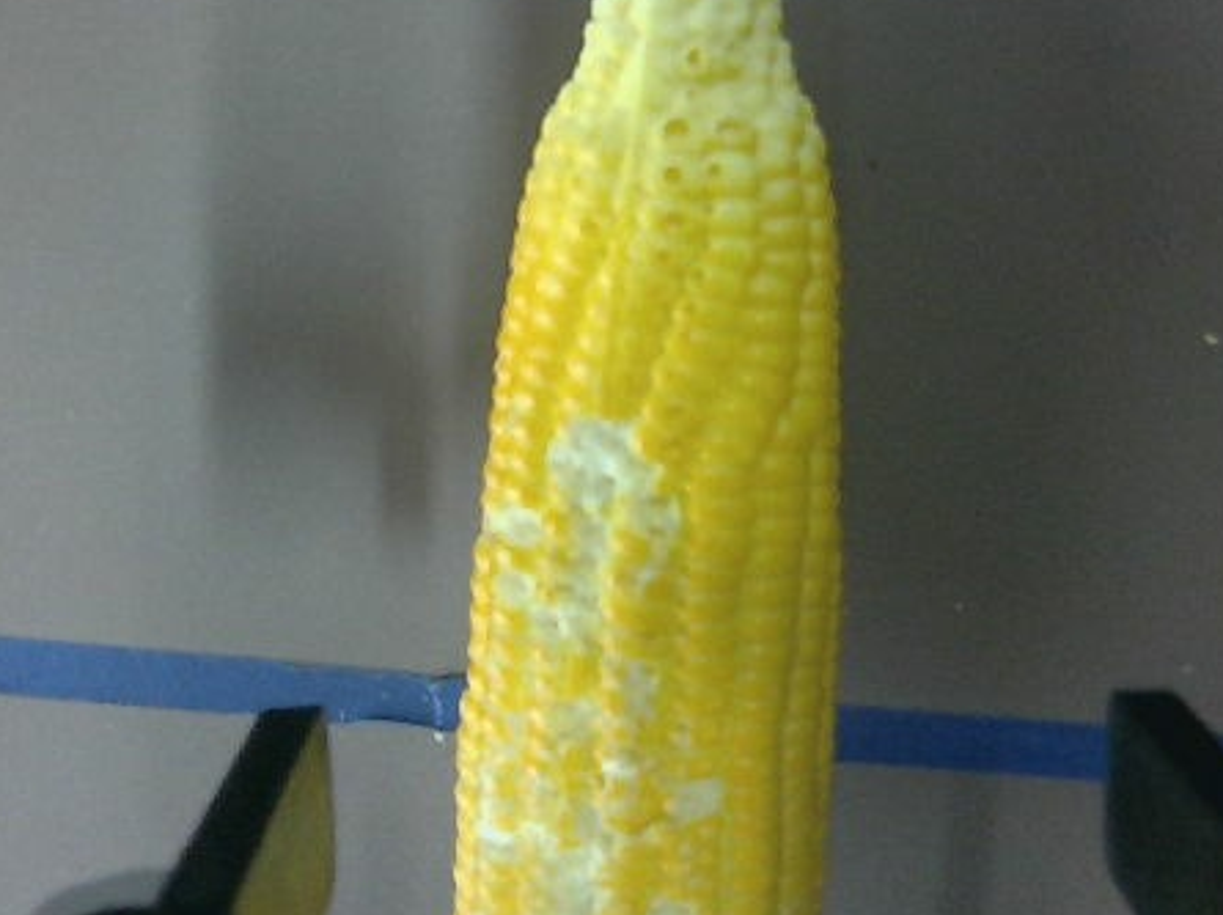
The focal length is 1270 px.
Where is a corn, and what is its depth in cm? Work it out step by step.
Location: (647, 713)
Opposite edges: (496, 384), (836, 400)
Apparent size = sqrt((836 - 496)**2 + (400 - 384)**2) = 340 px
True size ~ 4.3 cm
Distance from the camera = focal length * true size / apparent size = 1270 * 4.3 / 340 = 16.1 cm
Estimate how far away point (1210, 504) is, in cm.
20.3
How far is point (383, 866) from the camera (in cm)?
21.4
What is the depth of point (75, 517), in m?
0.202
